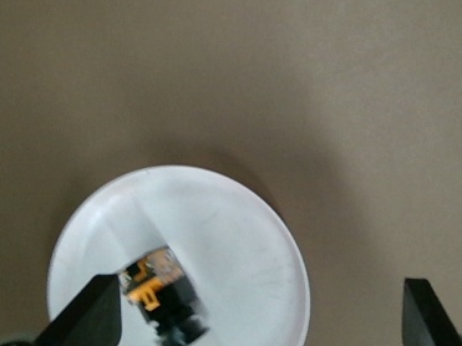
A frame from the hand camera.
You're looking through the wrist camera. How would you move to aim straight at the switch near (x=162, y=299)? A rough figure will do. 77 mm to the left and 79 mm down.
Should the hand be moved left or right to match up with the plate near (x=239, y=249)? Left.
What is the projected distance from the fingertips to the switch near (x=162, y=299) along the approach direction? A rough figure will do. 144 mm.
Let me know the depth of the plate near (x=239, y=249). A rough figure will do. 347 mm.
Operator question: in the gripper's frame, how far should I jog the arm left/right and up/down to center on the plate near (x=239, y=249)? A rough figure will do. 30 mm to the left and 59 mm down.
